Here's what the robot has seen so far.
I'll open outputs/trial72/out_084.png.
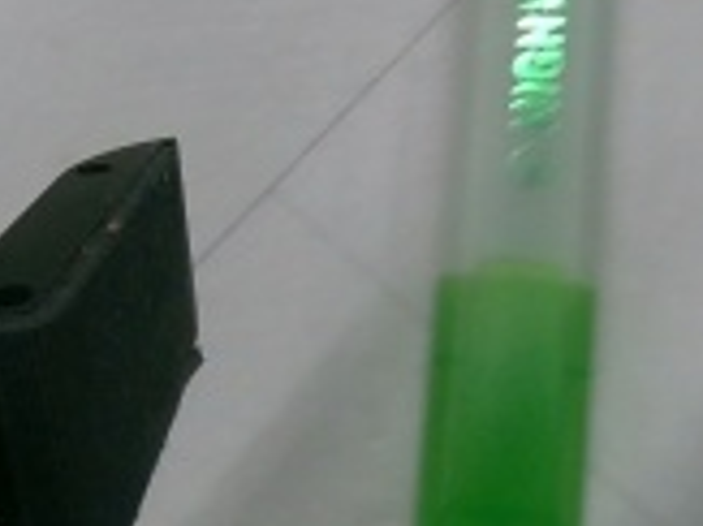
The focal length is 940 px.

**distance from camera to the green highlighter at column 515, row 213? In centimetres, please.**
14.9cm

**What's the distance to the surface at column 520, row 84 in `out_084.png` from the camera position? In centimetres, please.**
15.6cm

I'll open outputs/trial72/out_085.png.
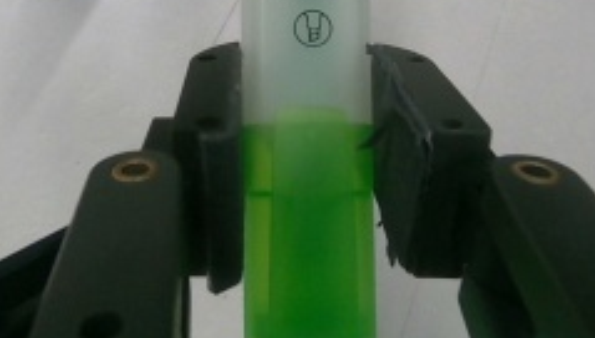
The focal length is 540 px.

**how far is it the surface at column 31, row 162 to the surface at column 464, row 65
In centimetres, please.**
15.1cm

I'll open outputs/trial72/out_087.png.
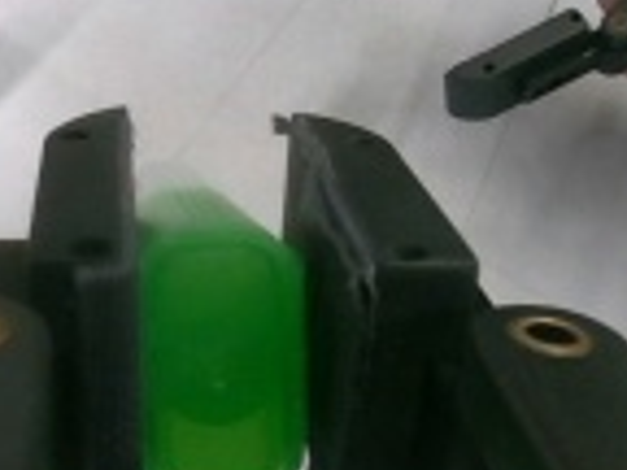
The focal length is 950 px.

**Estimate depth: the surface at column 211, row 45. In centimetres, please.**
34.1cm

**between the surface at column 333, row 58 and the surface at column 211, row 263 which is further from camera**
the surface at column 333, row 58

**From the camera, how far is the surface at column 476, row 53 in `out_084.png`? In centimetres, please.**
15.9cm

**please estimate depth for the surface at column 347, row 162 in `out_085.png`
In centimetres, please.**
8.9cm

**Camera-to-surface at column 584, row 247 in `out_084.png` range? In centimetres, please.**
14.7cm

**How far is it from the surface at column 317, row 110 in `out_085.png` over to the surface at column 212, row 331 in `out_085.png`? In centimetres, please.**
9.3cm

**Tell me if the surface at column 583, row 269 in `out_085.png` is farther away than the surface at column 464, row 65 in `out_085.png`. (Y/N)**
N

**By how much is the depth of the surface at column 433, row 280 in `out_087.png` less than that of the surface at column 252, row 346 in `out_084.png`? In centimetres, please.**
5.9cm

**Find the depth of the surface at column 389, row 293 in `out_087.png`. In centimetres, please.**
8.8cm

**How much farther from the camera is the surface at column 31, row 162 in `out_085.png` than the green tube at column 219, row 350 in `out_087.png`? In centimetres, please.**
7.5cm

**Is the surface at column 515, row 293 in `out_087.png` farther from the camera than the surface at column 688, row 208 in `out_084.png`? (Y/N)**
Y

